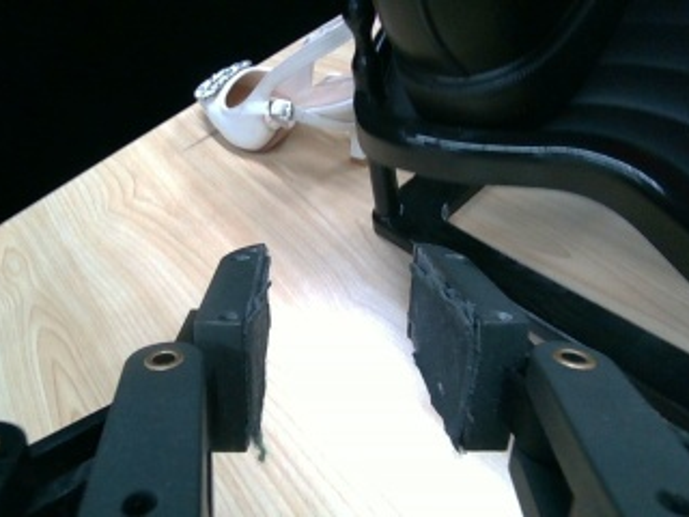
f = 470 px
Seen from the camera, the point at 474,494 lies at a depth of 0.216 meters.
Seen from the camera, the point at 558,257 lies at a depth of 0.289 meters.
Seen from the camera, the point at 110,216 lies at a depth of 0.405 meters.
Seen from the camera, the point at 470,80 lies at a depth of 0.188 meters.
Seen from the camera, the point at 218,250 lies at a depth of 0.349 meters.
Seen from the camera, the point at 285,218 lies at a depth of 0.357 meters.
